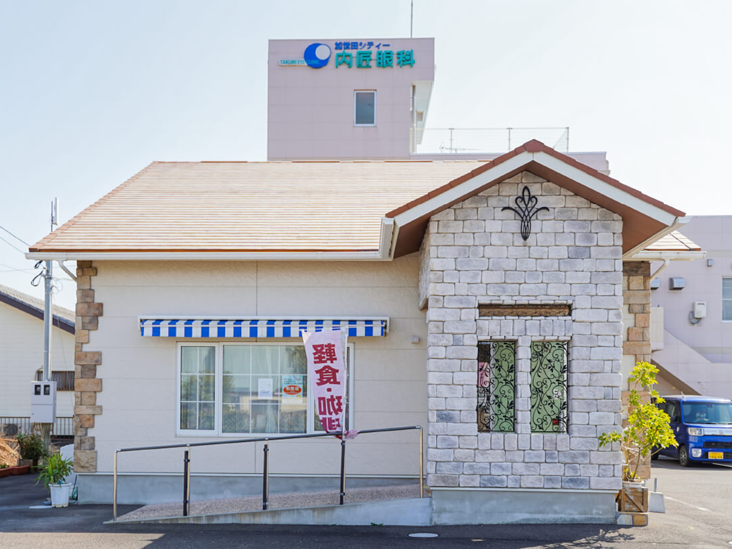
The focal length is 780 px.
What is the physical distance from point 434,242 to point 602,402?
2785 millimetres

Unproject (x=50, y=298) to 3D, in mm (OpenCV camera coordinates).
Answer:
(-7969, 600, 19596)

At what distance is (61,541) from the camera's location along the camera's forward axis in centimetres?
898

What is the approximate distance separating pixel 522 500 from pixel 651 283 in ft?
56.5

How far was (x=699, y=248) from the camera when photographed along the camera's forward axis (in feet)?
38.3

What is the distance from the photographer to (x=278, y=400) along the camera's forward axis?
1163 cm

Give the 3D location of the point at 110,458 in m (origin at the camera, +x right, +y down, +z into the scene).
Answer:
(-3.79, 2.72, 11.50)

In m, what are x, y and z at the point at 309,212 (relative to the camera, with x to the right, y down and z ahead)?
(-0.96, -1.05, 13.16)

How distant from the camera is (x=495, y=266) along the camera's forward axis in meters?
9.61

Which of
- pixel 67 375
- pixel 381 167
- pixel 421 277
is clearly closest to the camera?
pixel 421 277

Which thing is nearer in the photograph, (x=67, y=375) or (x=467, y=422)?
(x=467, y=422)

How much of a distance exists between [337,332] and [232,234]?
2958 mm

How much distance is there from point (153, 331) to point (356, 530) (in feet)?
13.6

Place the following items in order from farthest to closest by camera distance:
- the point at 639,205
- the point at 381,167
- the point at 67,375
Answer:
the point at 67,375
the point at 381,167
the point at 639,205

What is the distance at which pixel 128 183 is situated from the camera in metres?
14.8

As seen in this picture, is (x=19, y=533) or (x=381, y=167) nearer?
(x=19, y=533)

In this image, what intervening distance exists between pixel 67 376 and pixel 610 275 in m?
20.3

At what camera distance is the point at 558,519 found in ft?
31.0

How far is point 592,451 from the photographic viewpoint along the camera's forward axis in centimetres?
935

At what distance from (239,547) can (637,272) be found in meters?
7.03

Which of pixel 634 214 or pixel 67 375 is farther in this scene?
pixel 67 375

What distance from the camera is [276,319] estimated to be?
11431 millimetres

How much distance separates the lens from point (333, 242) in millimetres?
11612
